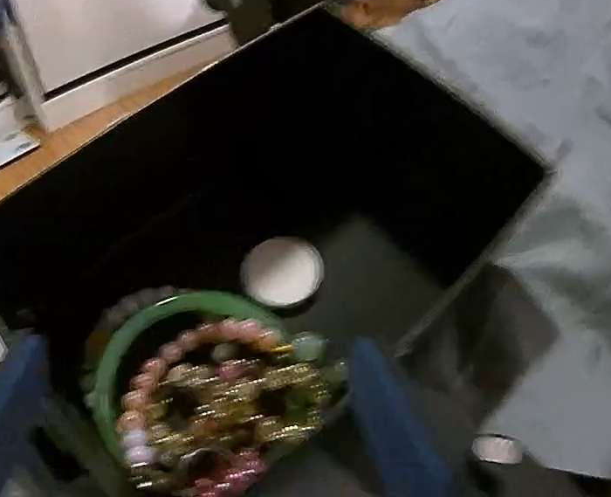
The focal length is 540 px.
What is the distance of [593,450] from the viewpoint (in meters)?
0.158

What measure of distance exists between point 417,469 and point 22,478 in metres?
0.135

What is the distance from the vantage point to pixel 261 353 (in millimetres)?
189

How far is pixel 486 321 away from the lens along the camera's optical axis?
204 mm

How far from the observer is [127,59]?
1.890 meters

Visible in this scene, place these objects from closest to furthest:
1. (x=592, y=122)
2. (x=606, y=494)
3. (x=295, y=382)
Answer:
(x=606, y=494) < (x=295, y=382) < (x=592, y=122)

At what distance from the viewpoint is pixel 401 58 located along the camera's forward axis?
0.194 metres

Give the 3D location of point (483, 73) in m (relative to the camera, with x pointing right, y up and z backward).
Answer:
(0.101, 0.093, -0.276)

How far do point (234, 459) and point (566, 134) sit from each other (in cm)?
21.6

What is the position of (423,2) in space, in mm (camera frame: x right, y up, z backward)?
(555, 1051, -2158)

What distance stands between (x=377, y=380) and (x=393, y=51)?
136 mm

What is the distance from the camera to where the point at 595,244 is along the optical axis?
0.201m

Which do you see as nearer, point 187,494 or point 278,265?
point 187,494

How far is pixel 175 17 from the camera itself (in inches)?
76.75

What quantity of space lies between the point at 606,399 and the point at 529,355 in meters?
0.036

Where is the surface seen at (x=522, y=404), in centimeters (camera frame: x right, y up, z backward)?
(7.8, -5.5, -17.6)

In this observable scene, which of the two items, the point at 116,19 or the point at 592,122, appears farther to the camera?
the point at 116,19

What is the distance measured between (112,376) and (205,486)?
5.4cm

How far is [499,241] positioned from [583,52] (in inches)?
8.28

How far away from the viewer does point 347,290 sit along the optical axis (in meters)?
0.216

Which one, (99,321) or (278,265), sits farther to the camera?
(278,265)

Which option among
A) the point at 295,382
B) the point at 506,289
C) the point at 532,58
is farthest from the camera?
the point at 532,58

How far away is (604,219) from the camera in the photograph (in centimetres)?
20.4
